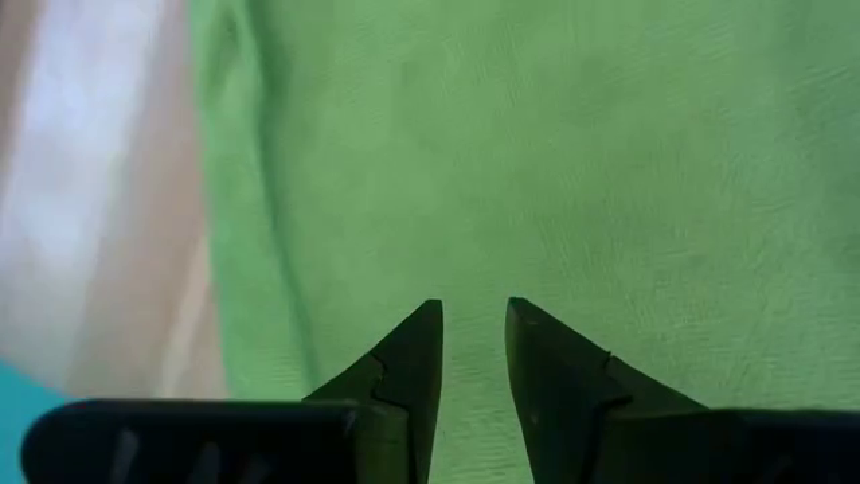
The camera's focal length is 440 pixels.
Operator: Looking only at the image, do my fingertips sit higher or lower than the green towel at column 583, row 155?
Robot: Lower
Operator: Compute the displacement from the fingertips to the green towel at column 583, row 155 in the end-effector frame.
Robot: Right 3.2 centimeters, up 3.8 centimeters and forward 2.7 centimeters
